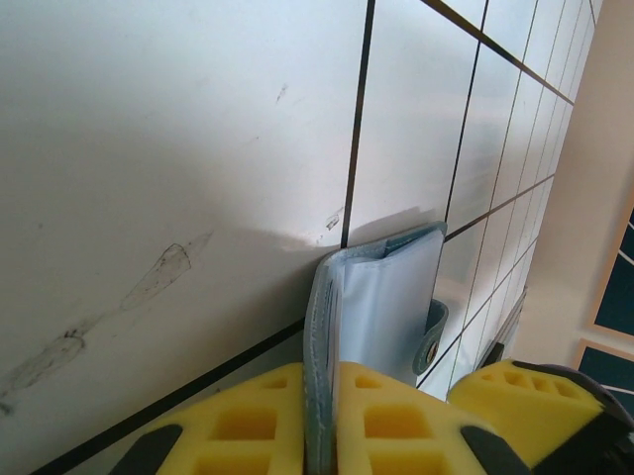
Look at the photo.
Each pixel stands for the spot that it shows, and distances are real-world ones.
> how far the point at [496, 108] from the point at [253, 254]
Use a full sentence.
Going straight from the point at [496, 108] to the point at [253, 254] covers 8.0 inches.
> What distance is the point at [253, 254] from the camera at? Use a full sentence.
The point at [253, 254] lies at roughly 3.6 inches from the camera.
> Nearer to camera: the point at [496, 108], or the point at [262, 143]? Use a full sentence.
The nearer to the camera, of the point at [496, 108] and the point at [262, 143], is the point at [262, 143].
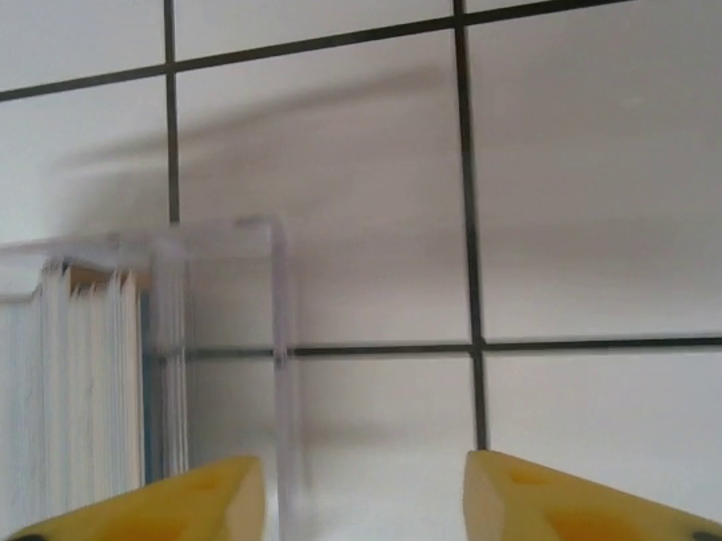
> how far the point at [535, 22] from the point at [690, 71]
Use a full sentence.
Going straight from the point at [535, 22] to the point at [690, 71] covers 1.8 inches.
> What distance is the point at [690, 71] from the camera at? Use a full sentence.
The point at [690, 71] lies at roughly 5.9 inches from the camera.
